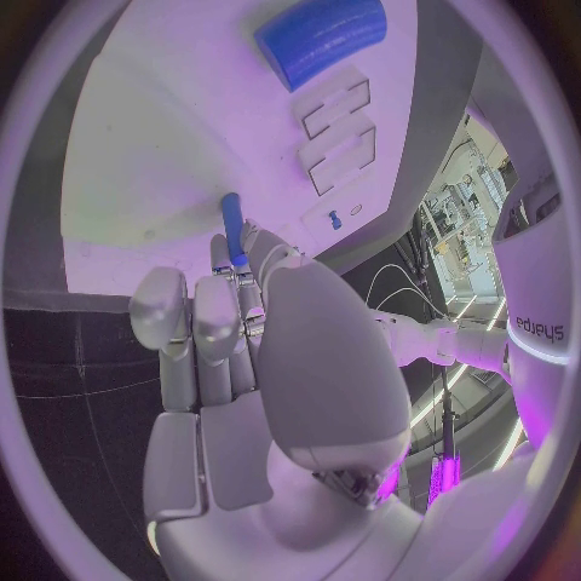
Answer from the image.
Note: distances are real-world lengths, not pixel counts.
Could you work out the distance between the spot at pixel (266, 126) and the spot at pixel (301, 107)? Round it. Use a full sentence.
The actual distance between the spot at pixel (266, 126) and the spot at pixel (301, 107) is close to 1 inch.
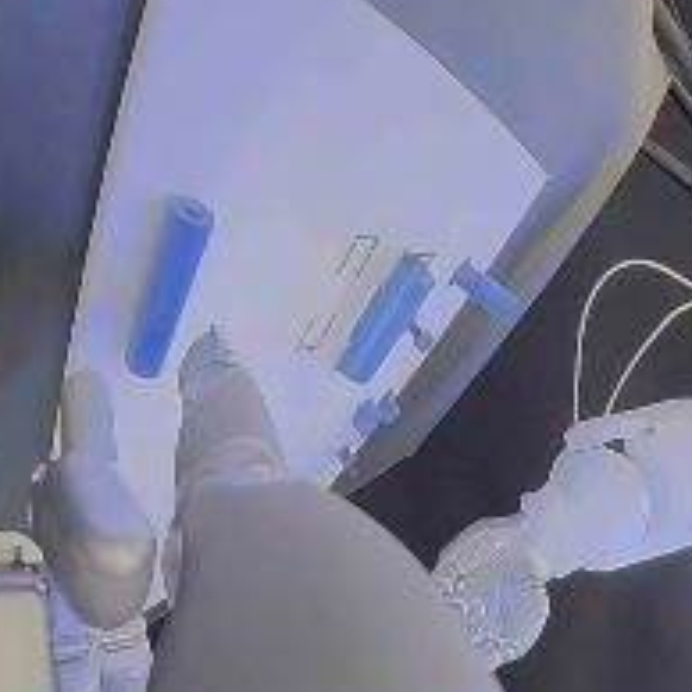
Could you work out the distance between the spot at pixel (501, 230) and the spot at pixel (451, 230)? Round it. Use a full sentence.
The actual distance between the spot at pixel (501, 230) and the spot at pixel (451, 230) is close to 4 inches.
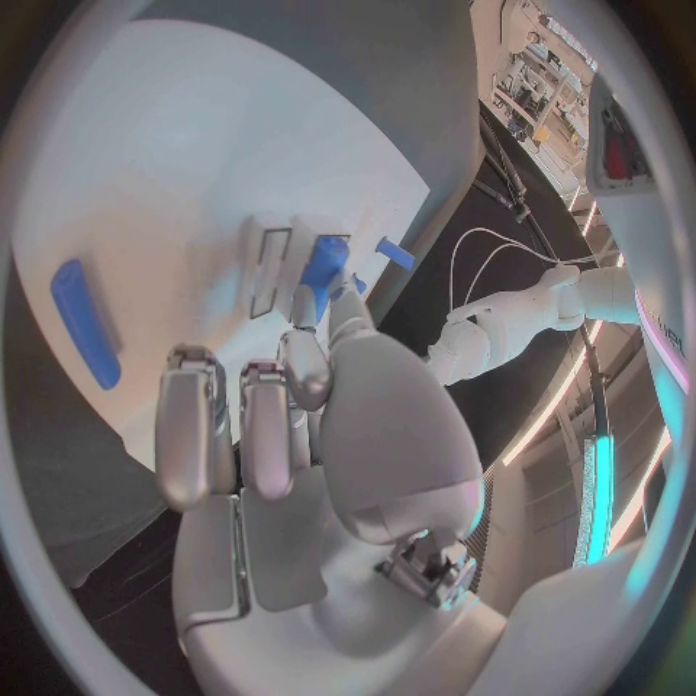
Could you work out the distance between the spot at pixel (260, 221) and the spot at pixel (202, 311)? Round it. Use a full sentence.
The actual distance between the spot at pixel (260, 221) and the spot at pixel (202, 311) is close to 2 inches.
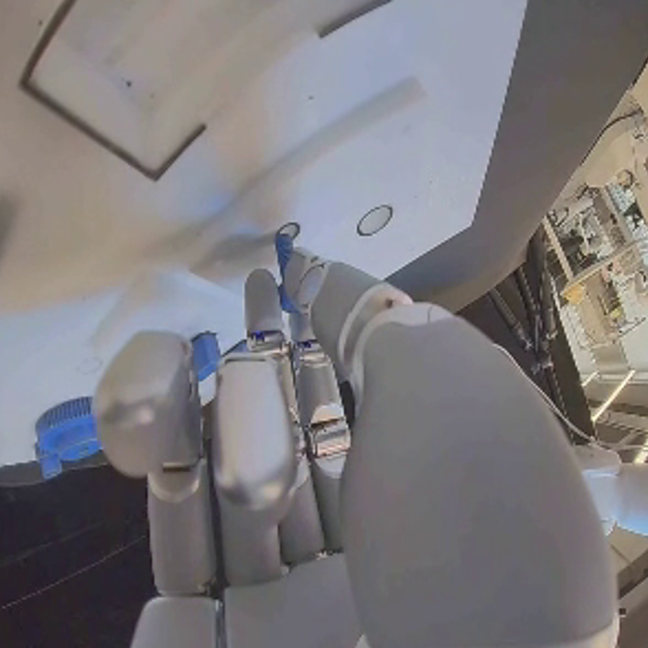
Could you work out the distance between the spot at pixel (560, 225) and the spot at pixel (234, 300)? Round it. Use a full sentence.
The actual distance between the spot at pixel (560, 225) and the spot at pixel (234, 300) is close to 140 inches.
